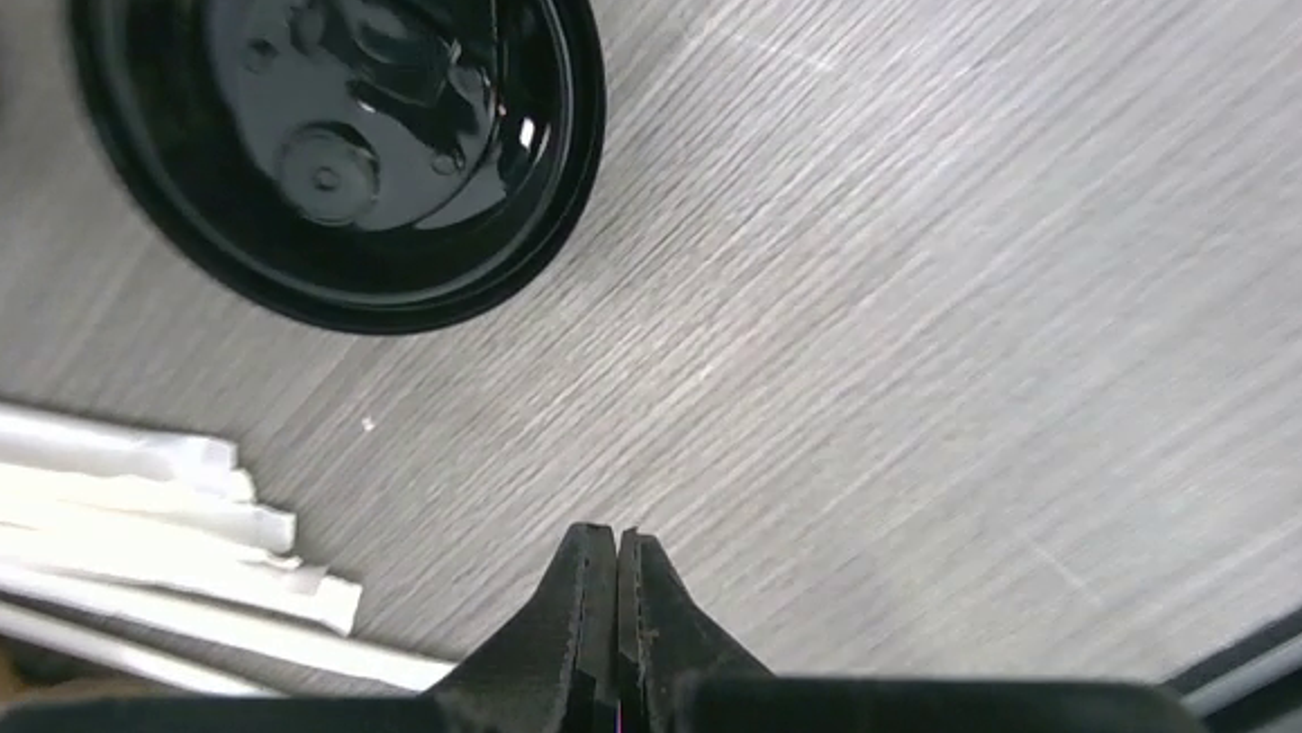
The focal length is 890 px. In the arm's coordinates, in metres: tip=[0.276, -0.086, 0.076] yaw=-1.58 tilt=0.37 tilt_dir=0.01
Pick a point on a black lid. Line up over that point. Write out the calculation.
Black lid: at (345, 88)
Where the gripper would land: (618, 384)
Offset right in the image ≈ -0.052 m
Offset up in the image ≈ 0.066 m
Image right, in the arm's axes = (cos(yaw), sin(yaw)) = (cos(-1.58), sin(-1.58)) = (-0.009, -1.000)
Image up, in the arm's axes = (-sin(yaw), cos(yaw)) = (1.000, -0.009)
Move = offset right × image right + offset up × image up = -0.052 × (-0.009, -1.000) + 0.066 × (1.000, -0.009) = (0.066, 0.051) m
Target = tip + move = (0.276, -0.086) + (0.066, 0.051) = (0.342, -0.035) m
Length of the move = √(0.066² + 0.051²) = 0.083 m
Lined up before moving (within 0.02 m)? 0.083 ≥ 0.02, so no
